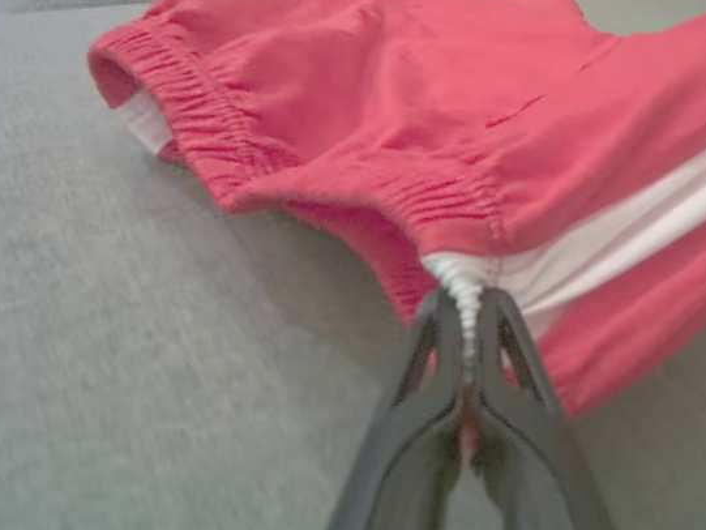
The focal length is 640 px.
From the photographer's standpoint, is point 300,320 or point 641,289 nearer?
point 641,289

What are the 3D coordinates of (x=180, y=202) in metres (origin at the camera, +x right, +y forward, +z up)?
(-0.052, 0.208, 0.019)

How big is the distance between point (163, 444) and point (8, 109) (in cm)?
16.0

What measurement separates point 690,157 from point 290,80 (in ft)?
0.40

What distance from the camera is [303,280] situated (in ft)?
0.61

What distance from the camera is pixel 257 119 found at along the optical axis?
193 millimetres

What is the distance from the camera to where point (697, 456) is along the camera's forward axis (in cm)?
15.4

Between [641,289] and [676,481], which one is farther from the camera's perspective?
[676,481]

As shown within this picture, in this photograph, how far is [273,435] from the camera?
15.1cm

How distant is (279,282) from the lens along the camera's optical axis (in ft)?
0.61

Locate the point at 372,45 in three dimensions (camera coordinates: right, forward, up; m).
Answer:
(0.008, 0.235, 0.081)

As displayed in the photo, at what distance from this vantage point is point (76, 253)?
189 mm

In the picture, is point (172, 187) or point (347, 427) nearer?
point (347, 427)

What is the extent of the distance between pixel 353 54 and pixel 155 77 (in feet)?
0.22

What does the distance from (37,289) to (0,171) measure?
5.8cm

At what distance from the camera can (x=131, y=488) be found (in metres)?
0.14

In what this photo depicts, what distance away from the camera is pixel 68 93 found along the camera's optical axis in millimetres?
258
